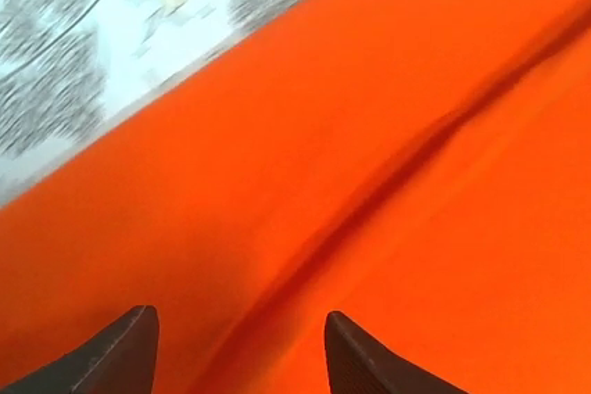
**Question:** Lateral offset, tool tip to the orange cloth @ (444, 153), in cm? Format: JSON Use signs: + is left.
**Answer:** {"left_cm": -7.3}

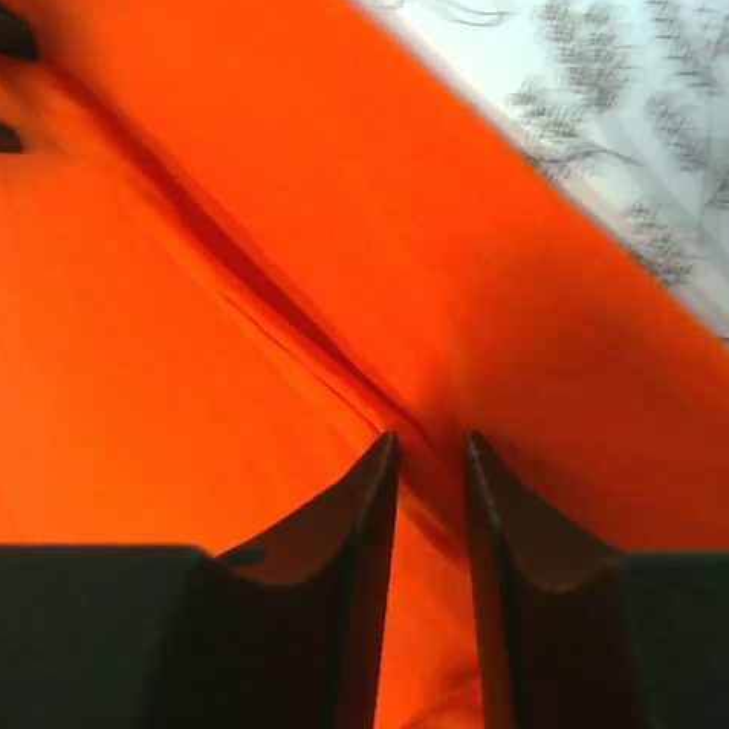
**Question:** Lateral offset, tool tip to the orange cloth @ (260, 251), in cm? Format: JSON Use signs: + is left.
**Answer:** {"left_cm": 4.8}

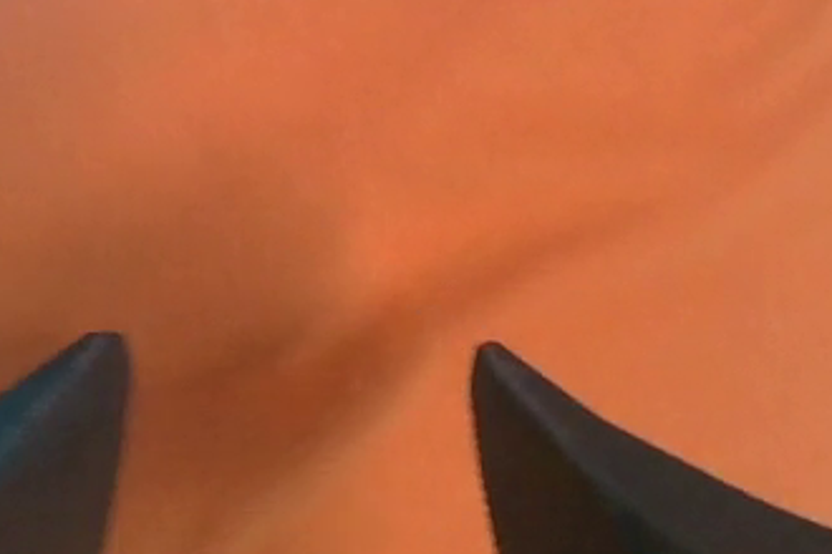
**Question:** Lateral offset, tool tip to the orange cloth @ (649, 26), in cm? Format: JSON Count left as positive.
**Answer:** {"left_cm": -7.0}

